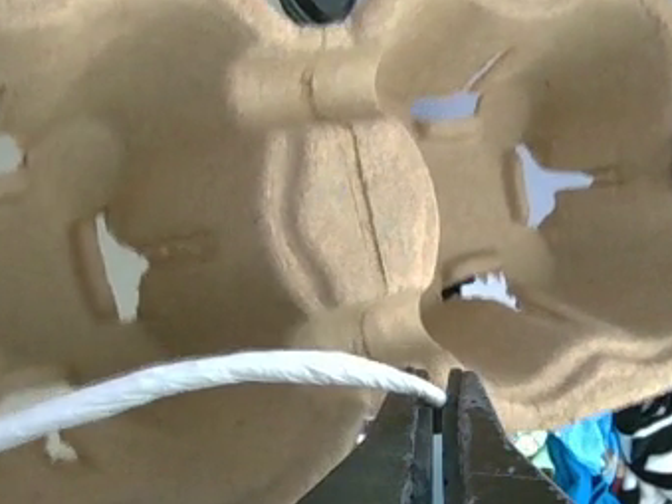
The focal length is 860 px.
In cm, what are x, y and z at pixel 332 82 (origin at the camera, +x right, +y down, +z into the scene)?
(0.0, -3.2, 16.6)

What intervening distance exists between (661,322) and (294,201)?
9.9cm

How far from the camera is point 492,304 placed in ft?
0.700

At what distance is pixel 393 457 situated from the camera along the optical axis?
0.333 feet

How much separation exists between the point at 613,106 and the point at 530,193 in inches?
1.34

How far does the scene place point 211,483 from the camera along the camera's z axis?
0.151m

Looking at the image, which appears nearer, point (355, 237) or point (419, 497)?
point (419, 497)

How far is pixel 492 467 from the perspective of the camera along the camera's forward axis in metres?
0.097

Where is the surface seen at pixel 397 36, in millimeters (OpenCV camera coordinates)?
(13, -44, 177)

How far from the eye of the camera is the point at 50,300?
0.173 meters

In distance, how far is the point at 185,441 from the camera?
0.156 meters

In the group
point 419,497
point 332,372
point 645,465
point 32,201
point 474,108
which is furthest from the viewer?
point 645,465

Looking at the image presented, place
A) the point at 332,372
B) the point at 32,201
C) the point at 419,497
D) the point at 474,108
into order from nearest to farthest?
the point at 419,497, the point at 332,372, the point at 32,201, the point at 474,108

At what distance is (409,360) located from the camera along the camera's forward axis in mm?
171

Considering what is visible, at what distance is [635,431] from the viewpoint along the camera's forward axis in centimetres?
93.9

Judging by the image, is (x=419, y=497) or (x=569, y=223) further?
(x=569, y=223)

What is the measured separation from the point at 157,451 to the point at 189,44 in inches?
2.84

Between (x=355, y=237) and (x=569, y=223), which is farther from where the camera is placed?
(x=569, y=223)

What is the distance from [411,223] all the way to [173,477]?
6.4cm

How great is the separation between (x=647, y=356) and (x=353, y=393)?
3.21 inches

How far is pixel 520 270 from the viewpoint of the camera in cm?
22.5

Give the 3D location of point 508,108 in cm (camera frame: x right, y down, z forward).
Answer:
(4.5, -3.7, 21.7)
